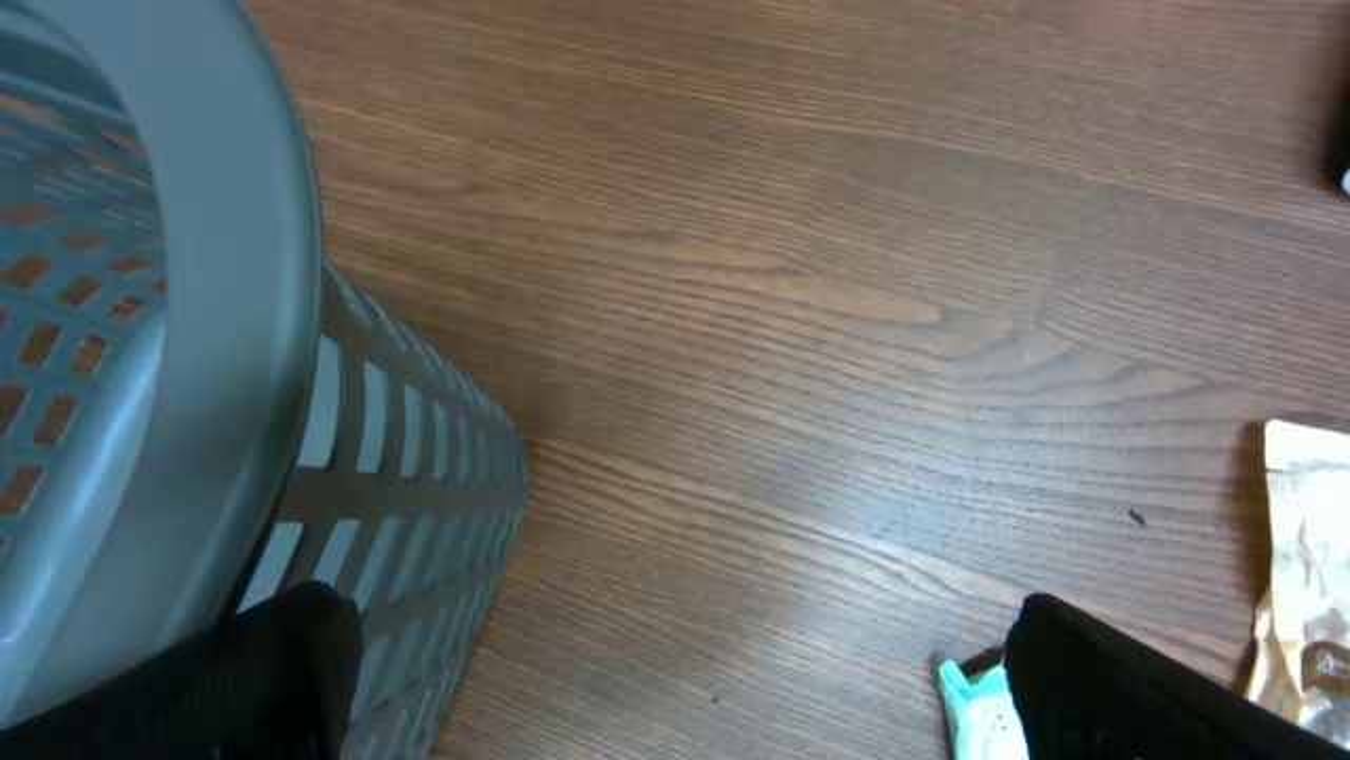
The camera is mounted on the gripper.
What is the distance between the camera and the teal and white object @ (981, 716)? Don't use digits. Thirty centimetres
